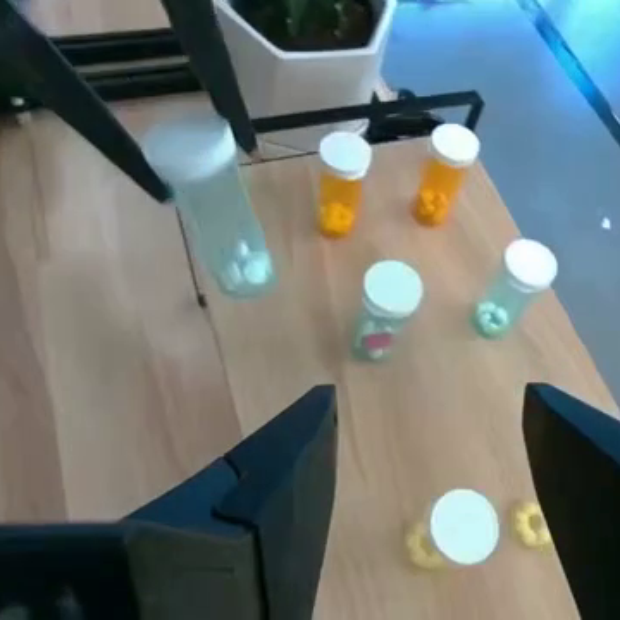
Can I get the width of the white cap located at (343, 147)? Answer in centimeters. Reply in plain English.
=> Approximately 2.8 cm.
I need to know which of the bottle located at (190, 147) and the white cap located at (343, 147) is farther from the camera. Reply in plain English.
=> The white cap is more distant.
